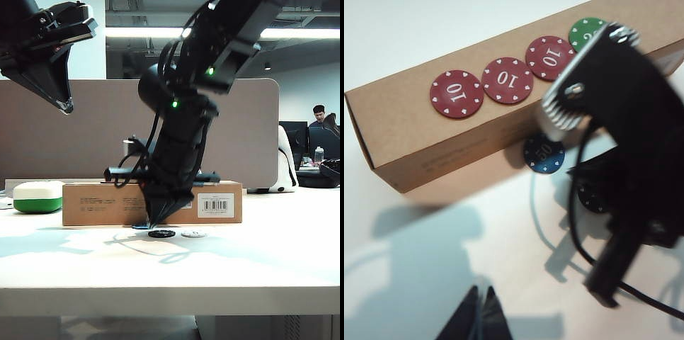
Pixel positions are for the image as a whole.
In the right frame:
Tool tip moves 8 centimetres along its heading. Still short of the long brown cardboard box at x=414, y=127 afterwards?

Yes

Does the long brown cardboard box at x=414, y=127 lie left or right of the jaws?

Left

